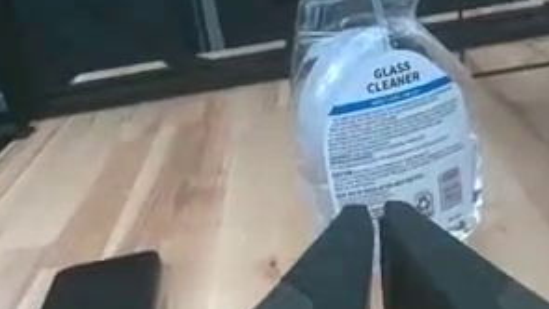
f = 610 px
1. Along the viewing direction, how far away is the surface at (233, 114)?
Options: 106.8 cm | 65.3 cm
65.3 cm
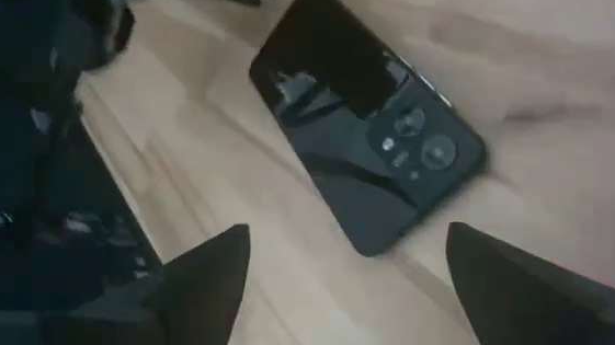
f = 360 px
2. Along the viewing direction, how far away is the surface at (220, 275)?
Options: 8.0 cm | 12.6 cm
8.0 cm
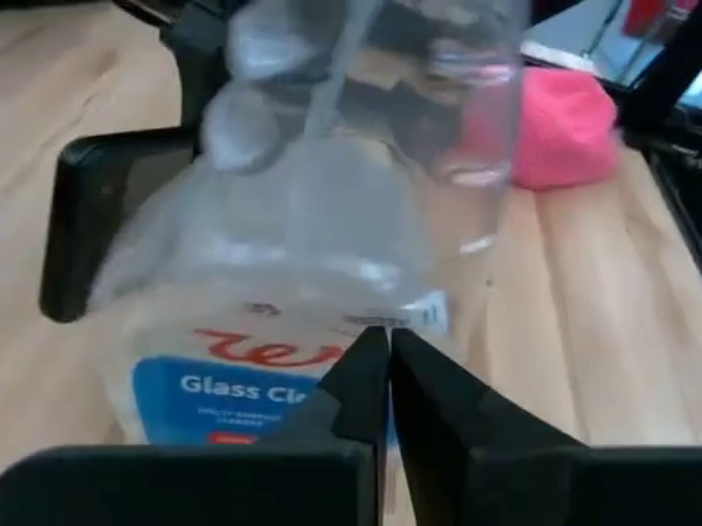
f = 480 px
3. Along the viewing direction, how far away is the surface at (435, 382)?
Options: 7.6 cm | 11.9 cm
7.6 cm
